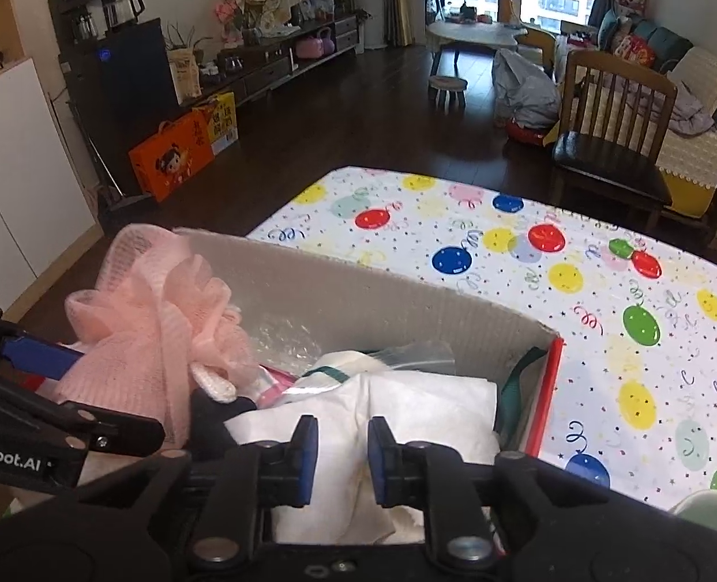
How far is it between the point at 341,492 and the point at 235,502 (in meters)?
0.118

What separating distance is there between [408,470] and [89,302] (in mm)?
193

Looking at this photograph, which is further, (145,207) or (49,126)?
(145,207)

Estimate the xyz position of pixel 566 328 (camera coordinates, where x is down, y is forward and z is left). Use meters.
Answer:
(0.031, 0.354, -0.186)

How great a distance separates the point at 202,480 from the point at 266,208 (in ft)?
6.145

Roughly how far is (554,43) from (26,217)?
4.225 metres

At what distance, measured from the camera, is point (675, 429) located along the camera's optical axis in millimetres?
270

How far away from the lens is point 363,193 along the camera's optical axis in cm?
52.2

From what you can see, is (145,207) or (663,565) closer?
(663,565)

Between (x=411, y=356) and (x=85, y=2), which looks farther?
(x=85, y=2)

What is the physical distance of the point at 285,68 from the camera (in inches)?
115.35

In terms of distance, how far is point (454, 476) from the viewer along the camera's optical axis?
0.080 meters

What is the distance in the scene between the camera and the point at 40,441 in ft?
0.316

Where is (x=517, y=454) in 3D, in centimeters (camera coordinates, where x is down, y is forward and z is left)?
(3.7, 8.9, -3.7)

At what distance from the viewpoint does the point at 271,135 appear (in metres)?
2.474

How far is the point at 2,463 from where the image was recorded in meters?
0.084

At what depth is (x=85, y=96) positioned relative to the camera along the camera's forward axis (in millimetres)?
1642

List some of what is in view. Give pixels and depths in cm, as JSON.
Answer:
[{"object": "white cloth", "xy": [423, 411], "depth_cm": 21.0}]
